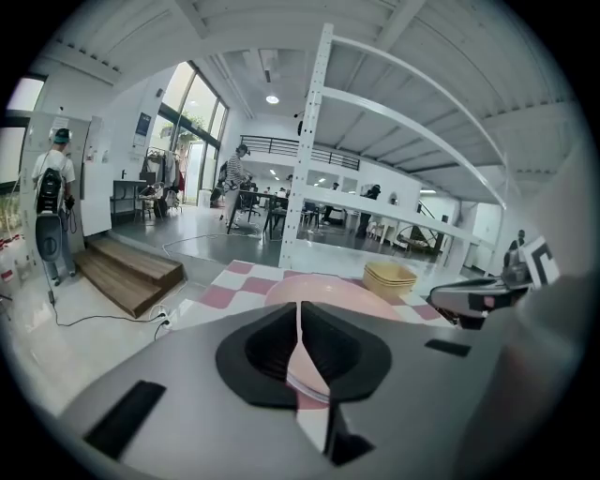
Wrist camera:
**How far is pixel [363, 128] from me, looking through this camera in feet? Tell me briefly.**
2.1 feet or so.

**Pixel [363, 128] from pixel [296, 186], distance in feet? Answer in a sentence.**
I get 1.8 feet.

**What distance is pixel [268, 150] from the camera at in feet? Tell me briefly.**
17.8 feet.

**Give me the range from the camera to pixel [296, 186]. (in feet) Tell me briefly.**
Looks like 1.6 feet.

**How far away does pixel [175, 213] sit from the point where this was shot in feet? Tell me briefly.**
Close to 9.5 feet.

